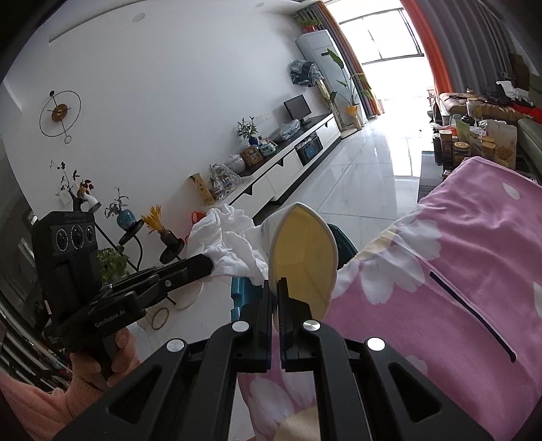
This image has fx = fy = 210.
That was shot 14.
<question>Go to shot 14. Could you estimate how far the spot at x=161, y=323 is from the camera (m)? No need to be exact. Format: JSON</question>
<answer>{"result_m": 1.5}</answer>
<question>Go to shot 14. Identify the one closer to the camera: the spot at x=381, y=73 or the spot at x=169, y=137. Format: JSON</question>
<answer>{"result": "spot at x=169, y=137"}</answer>
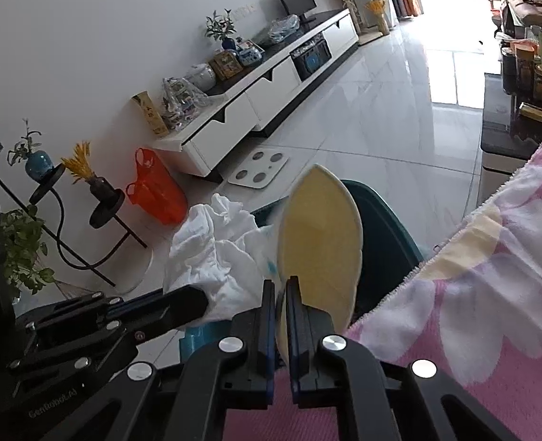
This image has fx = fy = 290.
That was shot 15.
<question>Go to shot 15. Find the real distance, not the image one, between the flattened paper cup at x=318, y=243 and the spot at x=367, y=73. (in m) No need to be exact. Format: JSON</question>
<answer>{"result_m": 2.3}</answer>
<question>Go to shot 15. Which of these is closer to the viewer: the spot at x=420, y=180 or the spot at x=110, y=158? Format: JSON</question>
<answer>{"result": "spot at x=420, y=180"}</answer>
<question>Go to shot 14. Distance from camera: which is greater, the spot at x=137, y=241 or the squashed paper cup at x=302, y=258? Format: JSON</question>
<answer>{"result": "spot at x=137, y=241"}</answer>
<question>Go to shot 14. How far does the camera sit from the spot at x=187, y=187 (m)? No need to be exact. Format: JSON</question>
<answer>{"result_m": 1.8}</answer>
